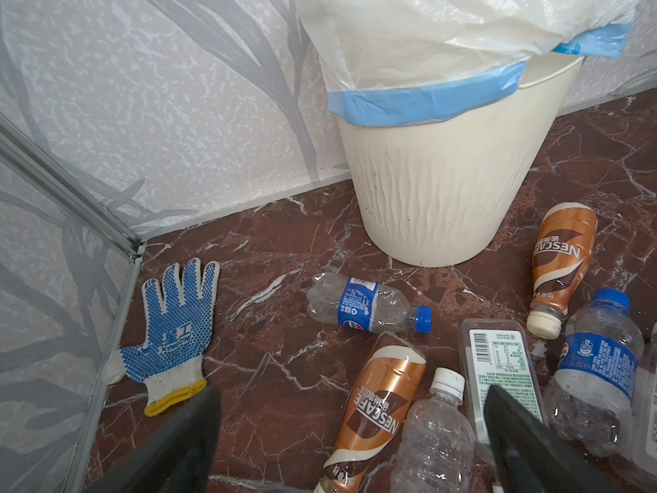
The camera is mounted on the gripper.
Q: i need the depth for pixel (529, 245)
Measure in cm.
A: approx. 38 cm
Q: Can you tell how far pixel (315, 320) is from the camera in cm?
A: approx. 39 cm
Q: Distance from pixel (529, 245) to pixel (315, 320) in cm?
A: approx. 33 cm
Q: Based on this photo, what's the distance between pixel (168, 294) and pixel (123, 382) in cm?
A: approx. 12 cm
Q: Is pixel (123, 382) nearer to the camera than pixel (168, 294), or the other way round?
A: pixel (123, 382)
Q: How far back from the lens is pixel (527, 128) in cm?
A: approx. 22 cm
Q: Tell me how far it is between pixel (527, 128) and pixel (268, 90). Measure in cm.
A: approx. 37 cm
